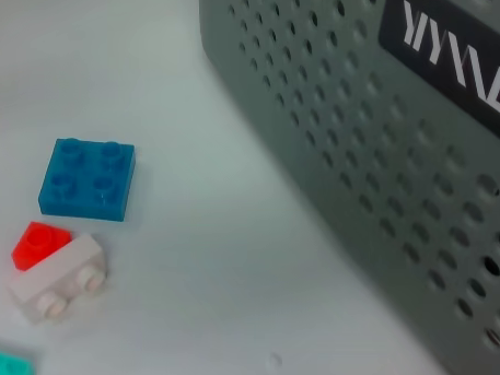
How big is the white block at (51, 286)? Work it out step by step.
Physical size ~ 3.2 cm
Opposite edges: (20, 307), (103, 254)
Size in pixels = sqrt((103 - 20)**2 + (307 - 254)**2) = 98 px
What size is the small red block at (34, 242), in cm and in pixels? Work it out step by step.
Physical size ~ 1.7 cm
Opposite edges: (12, 257), (56, 228)
Size in pixels = sqrt((56 - 12)**2 + (257 - 228)**2) = 53 px
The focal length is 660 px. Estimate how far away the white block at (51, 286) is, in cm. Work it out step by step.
Depth = focal length * physical size / size in pixels = 660 * 3.2 / 98 = 21.6 cm
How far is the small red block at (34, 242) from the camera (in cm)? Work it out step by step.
Depth = focal length * physical size / size in pixels = 660 * 1.7 / 53 = 21.2 cm
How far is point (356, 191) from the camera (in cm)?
19.7
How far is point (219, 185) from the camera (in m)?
0.256
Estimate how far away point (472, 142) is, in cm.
14.7
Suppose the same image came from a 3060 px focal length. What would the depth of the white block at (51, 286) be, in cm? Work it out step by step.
Depth = focal length * physical size / size in pixels = 3060 * 3.2 / 98 = 99.9 cm
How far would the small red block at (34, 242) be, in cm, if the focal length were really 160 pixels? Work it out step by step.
Depth = focal length * physical size / size in pixels = 160 * 1.7 / 53 = 5.1 cm
